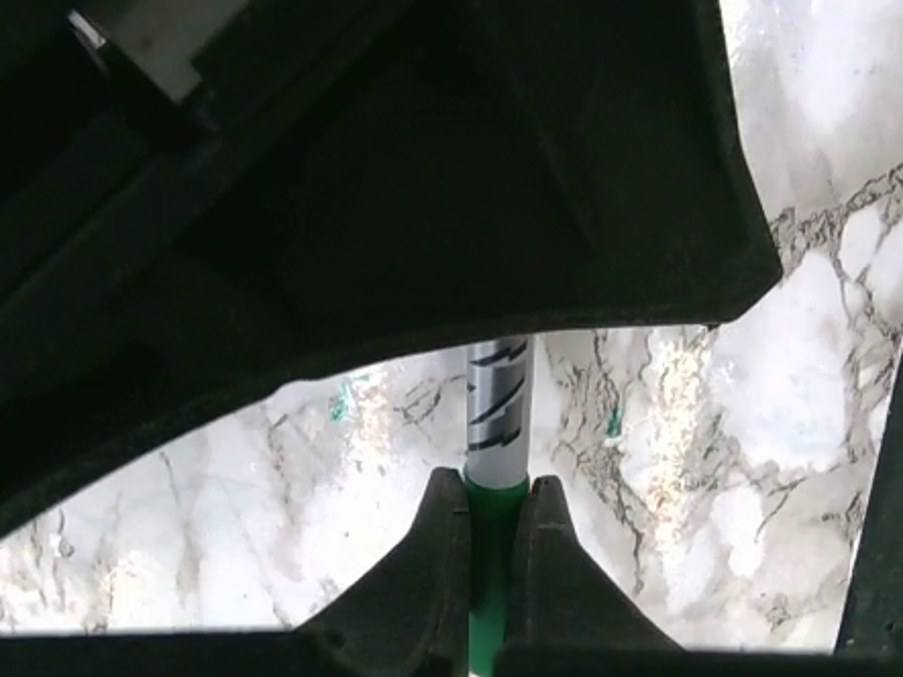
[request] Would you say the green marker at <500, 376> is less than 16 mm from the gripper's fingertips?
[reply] no
